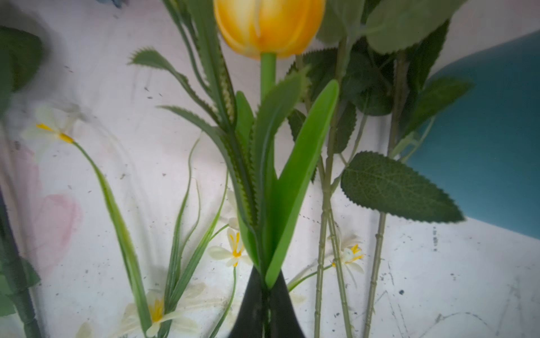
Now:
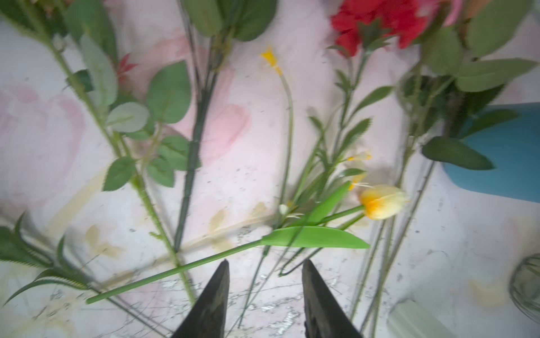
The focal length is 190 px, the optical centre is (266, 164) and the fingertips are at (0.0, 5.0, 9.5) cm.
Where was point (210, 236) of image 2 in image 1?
out of view
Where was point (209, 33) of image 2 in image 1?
out of view
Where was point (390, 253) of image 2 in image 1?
[359, 333]
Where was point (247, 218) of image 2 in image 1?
[120, 326]
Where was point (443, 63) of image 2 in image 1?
[333, 22]
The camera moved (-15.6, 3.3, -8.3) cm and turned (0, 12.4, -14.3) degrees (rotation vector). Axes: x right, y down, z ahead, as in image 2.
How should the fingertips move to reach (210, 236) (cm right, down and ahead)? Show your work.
In image 1: out of view, so can't triangulate
Depth ≈ 20.0 cm
Right of the camera ≈ -5.8 cm
Down from the camera ≈ 7.1 cm
Offset = (right, down, depth) - fingertips = (-5.8, 7.1, 20.0) - (0.0, 5.0, 9.5) = (-5.8, 2.1, 10.5) cm
Is that point where the fingertips would close? no
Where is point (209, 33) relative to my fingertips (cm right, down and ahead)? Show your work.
In image 1: out of view, so can't triangulate
Depth ≈ 15.4 cm
Right of the camera ≈ -4.6 cm
Down from the camera ≈ -10.0 cm
Offset = (right, down, depth) - fingertips = (-4.6, -10.0, 15.4) - (0.0, 5.0, 9.5) = (-4.6, -15.0, 5.9) cm
Is that point where the fingertips would close? no
